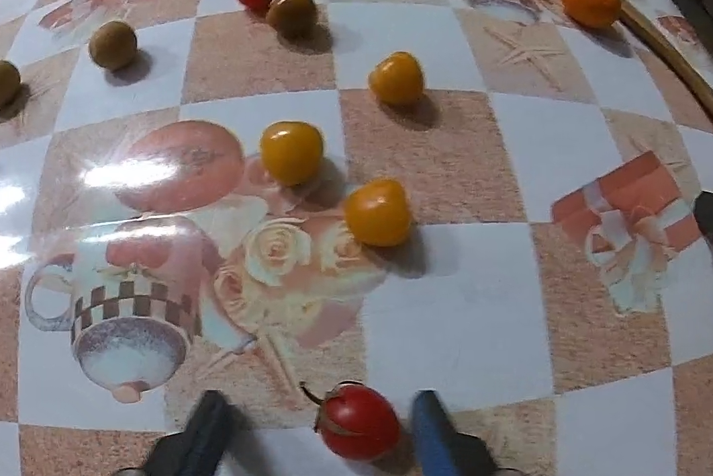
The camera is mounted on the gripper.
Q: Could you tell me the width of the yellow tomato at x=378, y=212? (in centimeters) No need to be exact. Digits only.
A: 2
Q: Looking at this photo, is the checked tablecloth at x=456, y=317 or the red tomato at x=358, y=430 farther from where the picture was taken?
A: checked tablecloth
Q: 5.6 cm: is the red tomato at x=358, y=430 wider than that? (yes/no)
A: no
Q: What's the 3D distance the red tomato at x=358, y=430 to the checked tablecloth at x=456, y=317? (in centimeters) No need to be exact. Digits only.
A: 5
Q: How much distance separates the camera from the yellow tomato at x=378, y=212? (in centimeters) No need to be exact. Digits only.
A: 12
